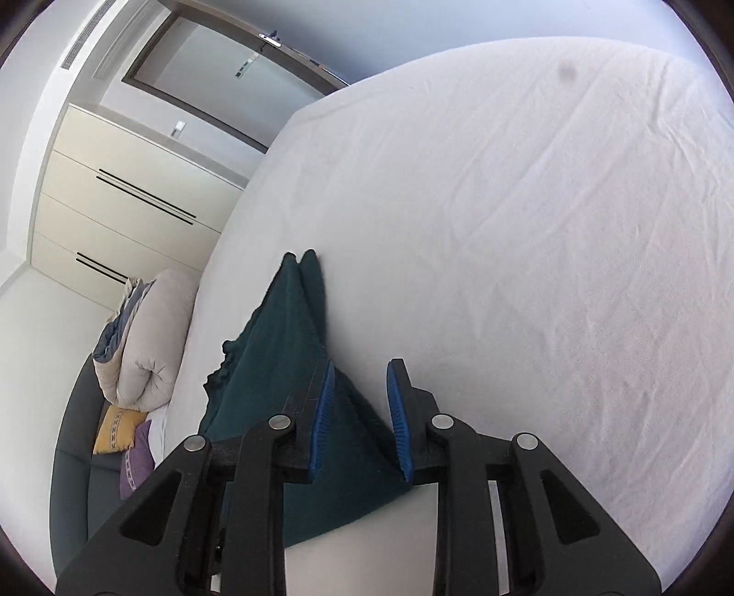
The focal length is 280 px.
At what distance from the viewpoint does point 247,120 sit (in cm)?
266.1

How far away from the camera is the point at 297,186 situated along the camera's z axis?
1.553 ft

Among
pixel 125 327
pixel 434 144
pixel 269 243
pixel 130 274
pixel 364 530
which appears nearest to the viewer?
pixel 364 530

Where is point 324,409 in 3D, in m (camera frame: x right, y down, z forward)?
(-0.010, 0.036, 0.087)

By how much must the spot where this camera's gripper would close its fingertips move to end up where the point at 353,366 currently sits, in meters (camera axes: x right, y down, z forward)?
(-0.003, 0.010, 0.060)

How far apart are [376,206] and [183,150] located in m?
2.52

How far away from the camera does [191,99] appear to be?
7.276ft

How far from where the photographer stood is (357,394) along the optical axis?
0.17m

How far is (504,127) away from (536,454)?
19.5 cm

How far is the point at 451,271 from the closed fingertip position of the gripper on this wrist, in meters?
0.08

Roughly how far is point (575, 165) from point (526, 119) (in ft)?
0.20

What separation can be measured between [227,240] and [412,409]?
1089 mm

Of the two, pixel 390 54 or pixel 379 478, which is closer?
pixel 379 478

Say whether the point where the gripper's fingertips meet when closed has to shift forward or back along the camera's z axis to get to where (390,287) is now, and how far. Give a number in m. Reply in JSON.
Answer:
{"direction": "forward", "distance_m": 0.060}

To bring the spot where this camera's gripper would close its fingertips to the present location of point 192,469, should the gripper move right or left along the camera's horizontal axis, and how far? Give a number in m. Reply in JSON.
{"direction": "left", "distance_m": 0.041}

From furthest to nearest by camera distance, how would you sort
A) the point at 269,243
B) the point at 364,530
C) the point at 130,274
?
1. the point at 130,274
2. the point at 269,243
3. the point at 364,530

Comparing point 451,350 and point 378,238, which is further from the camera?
point 378,238

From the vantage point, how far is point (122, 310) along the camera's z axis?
112.9 centimetres

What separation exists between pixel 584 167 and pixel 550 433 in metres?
0.13

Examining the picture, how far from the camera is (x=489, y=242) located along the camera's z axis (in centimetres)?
13.8

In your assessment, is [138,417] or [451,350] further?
[138,417]

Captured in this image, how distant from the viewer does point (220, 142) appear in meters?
2.14

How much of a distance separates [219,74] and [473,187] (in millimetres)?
3699

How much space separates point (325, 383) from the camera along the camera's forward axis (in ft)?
0.33

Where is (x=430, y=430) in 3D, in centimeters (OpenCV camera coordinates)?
(2.0, 3.6, 7.0)

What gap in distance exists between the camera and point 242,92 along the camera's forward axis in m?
2.50

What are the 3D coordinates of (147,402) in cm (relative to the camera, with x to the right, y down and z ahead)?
(-104.0, 51.9, 107.1)
